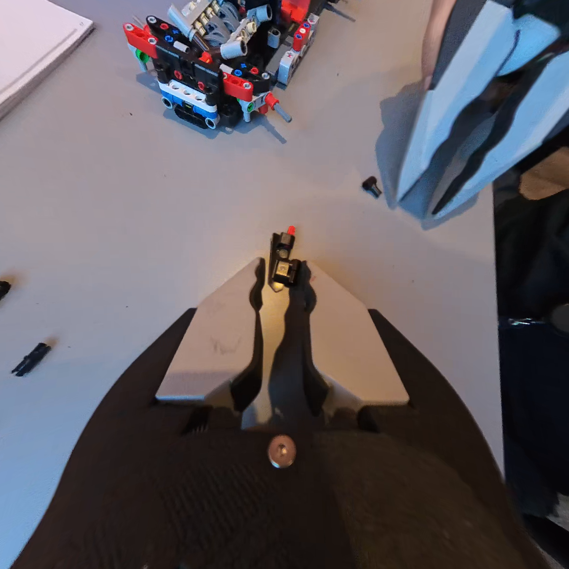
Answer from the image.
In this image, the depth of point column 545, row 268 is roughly 21.4 centimeters.
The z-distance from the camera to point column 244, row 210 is 16.3 centimeters.
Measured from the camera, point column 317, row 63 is 21.1 centimeters away.
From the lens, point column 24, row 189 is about 14.0 centimeters away.
